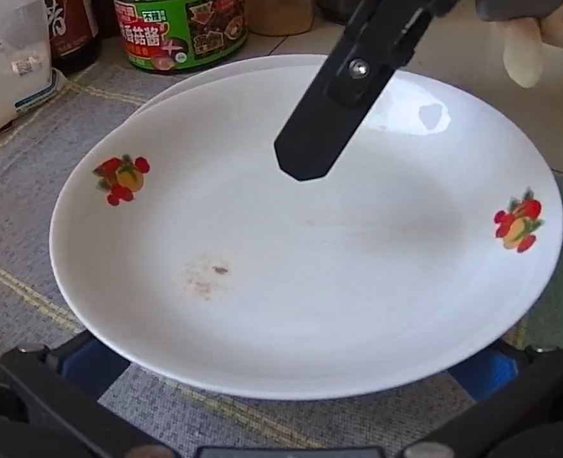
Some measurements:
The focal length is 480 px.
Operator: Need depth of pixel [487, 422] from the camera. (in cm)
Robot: 7 centimeters
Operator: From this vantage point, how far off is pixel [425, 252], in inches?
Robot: 6 inches
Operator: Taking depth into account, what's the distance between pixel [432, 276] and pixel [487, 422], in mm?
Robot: 86 millimeters
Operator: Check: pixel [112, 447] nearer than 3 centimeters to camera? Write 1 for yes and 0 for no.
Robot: 0
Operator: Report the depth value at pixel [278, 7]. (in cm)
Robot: 33 centimeters
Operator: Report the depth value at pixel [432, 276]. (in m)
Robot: 0.15 meters
